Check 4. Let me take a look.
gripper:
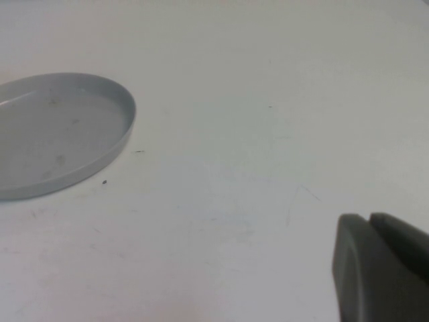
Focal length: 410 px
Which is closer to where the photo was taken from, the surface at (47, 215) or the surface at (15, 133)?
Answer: The surface at (47, 215).
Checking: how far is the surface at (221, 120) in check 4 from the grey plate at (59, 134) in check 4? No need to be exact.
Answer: About 16 centimeters.
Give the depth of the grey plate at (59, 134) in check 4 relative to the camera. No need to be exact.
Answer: About 41 centimeters.
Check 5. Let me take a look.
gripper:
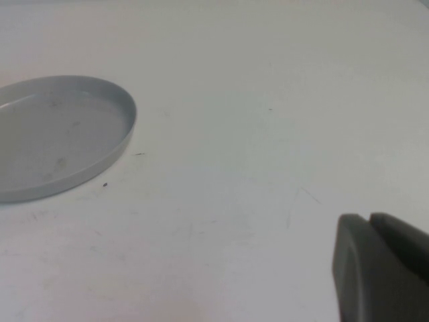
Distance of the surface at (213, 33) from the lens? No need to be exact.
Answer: About 61 centimeters.
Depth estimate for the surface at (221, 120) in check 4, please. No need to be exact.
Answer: About 42 centimeters.
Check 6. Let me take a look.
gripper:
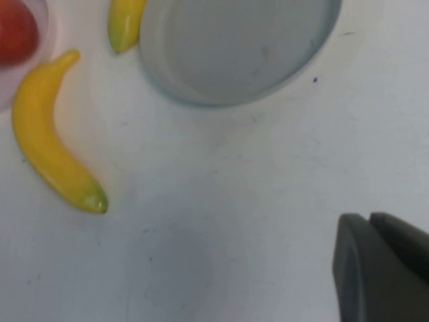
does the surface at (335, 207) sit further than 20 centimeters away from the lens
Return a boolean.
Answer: True
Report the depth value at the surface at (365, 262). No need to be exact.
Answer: About 9 centimeters.
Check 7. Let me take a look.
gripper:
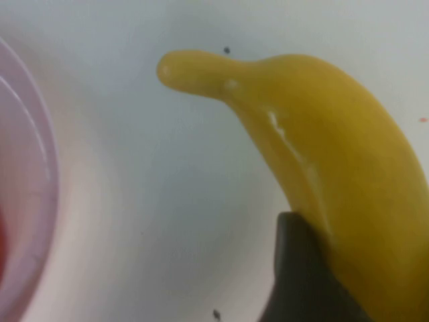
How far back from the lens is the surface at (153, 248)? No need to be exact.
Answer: About 19 centimeters.
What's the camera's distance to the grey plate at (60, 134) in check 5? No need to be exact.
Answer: About 41 centimeters.
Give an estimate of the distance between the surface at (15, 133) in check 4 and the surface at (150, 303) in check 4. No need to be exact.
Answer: About 25 centimeters.
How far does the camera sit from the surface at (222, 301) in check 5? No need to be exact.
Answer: About 26 centimeters.
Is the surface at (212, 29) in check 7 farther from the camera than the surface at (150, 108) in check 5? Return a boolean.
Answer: False
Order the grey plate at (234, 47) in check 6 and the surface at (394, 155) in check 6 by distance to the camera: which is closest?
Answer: The surface at (394, 155) in check 6.
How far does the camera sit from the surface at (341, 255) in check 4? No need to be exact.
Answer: About 11 centimeters.
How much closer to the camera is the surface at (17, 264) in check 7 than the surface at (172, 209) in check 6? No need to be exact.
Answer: 17 centimeters.
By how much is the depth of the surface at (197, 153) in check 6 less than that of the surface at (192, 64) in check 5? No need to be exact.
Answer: 17 centimeters.
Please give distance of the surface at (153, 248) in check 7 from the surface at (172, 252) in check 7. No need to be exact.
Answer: About 1 centimeter.
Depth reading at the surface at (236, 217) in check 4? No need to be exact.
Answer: About 32 centimeters.
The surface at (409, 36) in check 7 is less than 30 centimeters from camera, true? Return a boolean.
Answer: True
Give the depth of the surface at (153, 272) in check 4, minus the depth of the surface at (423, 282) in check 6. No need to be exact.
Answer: 20 centimeters.
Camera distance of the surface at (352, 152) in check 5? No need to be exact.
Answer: About 38 centimeters.
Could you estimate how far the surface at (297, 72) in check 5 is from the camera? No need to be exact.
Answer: About 51 centimeters.
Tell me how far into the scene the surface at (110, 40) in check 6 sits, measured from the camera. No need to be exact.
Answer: About 41 centimeters.
